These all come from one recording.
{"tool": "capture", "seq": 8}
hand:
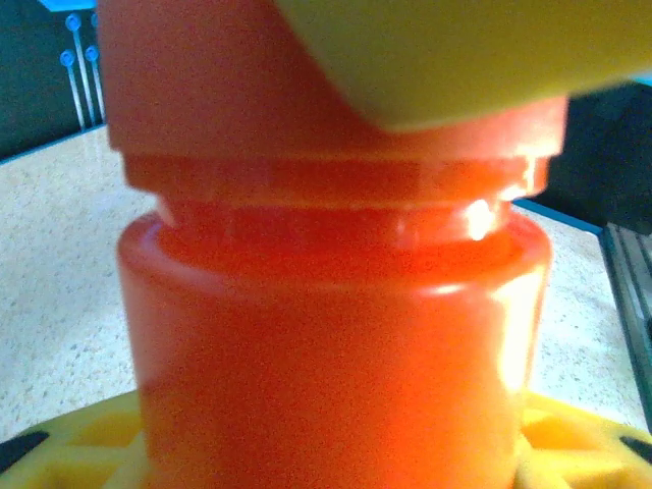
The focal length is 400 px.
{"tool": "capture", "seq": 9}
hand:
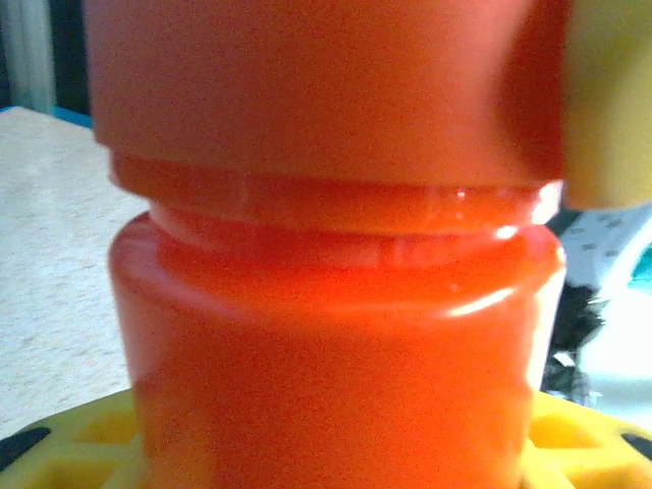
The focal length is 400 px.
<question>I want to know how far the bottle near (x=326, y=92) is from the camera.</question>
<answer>0.041 m</answer>
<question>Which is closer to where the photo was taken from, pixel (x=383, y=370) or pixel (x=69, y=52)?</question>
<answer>pixel (x=383, y=370)</answer>
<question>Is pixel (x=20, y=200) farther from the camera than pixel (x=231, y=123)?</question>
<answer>yep</answer>
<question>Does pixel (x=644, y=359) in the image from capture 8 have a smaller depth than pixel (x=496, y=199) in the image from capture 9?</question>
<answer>nope</answer>
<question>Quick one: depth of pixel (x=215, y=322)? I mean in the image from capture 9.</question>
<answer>0.046 m</answer>
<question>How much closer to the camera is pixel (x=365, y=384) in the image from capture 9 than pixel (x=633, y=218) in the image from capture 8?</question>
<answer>0.551 m</answer>
